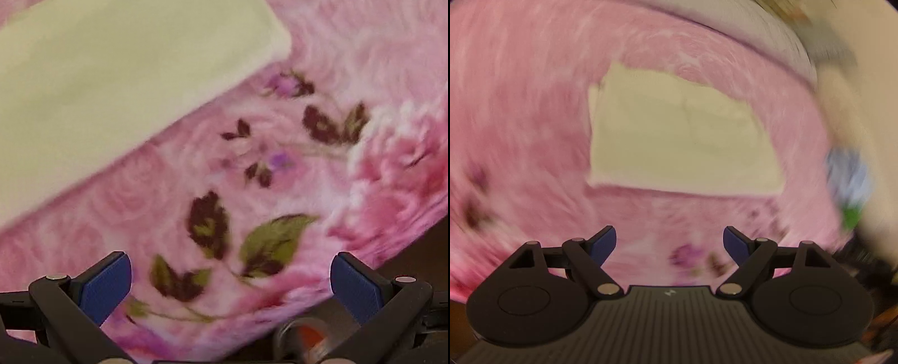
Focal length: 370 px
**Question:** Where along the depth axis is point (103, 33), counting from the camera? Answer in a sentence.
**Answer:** From the viewpoint of this photo, point (103, 33) is 421 mm away.

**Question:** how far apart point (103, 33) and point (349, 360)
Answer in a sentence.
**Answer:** In the real scene, point (103, 33) and point (349, 360) are separated by 454 mm, point to point.

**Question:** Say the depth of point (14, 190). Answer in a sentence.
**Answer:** Point (14, 190) is at a depth of 376 mm.

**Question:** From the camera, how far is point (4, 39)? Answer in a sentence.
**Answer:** Point (4, 39) sits 456 mm from the camera.

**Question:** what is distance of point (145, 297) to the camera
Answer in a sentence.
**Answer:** Relative to the camera, point (145, 297) sits at a depth of 334 mm.

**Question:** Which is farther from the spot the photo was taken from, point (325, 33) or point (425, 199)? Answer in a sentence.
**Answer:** Of point (325, 33) and point (425, 199), the one farther from the camera is point (325, 33).

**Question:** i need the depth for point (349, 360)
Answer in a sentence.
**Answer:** In this image, the depth of point (349, 360) is roughly 61 mm.

